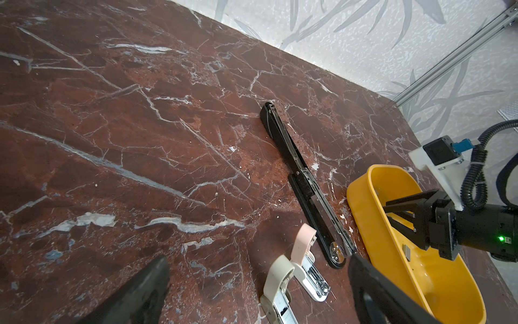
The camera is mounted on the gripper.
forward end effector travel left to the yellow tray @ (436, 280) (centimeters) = 14.4
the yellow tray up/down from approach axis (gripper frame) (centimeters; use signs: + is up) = -25.0
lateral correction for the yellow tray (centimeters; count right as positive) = 33.4
